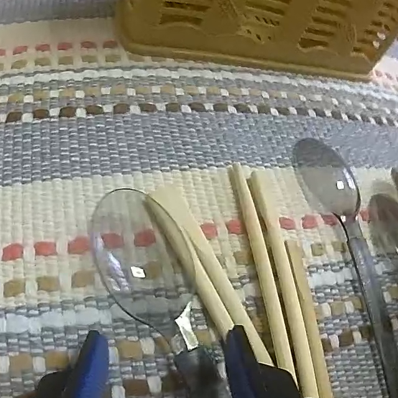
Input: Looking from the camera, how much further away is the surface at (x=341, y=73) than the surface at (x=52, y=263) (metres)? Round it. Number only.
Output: 0.12
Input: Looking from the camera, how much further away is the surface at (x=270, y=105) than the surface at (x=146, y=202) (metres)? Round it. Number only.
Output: 0.06
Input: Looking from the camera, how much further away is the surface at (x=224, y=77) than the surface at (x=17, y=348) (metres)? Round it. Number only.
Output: 0.10
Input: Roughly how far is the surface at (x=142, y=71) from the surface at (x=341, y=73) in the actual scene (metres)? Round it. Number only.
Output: 0.14
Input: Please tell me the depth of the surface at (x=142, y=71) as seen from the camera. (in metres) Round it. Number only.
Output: 0.20
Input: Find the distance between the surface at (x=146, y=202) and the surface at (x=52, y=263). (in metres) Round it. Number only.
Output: 0.05
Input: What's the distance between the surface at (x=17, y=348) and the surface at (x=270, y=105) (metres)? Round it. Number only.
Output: 0.18
